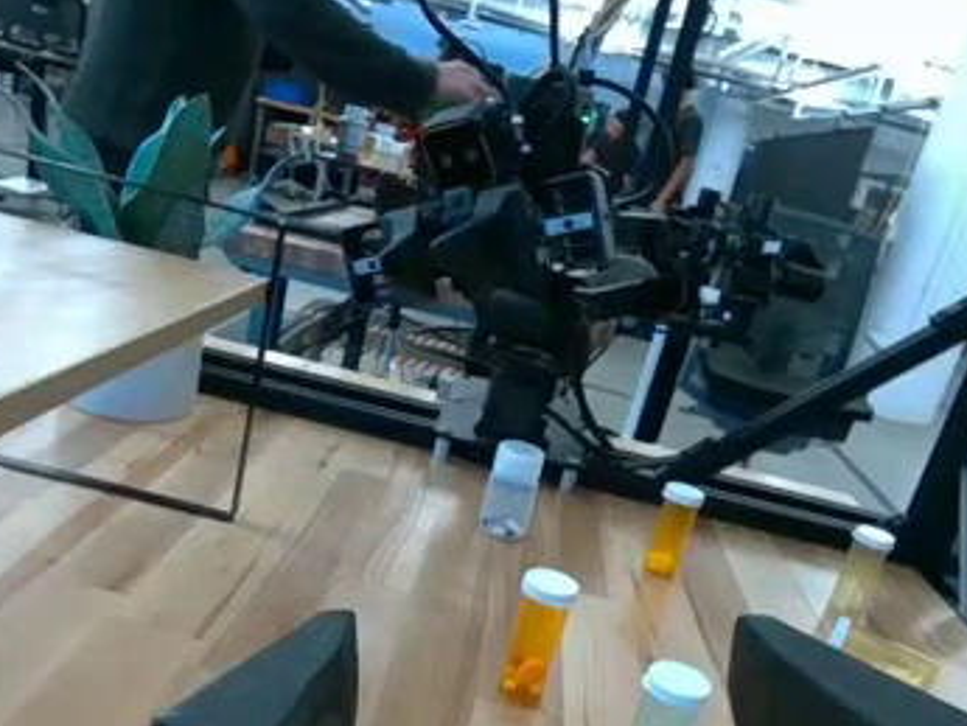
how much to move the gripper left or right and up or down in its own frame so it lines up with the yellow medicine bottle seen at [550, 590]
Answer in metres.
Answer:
To line the gripper up with the yellow medicine bottle seen at [550, 590] in its own frame, it should move 0.022 m to the right and 0.131 m down.
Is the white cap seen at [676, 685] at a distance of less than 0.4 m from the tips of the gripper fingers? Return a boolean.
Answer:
true
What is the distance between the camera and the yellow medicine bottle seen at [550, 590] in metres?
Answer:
The yellow medicine bottle seen at [550, 590] sits about 0.430 m away.
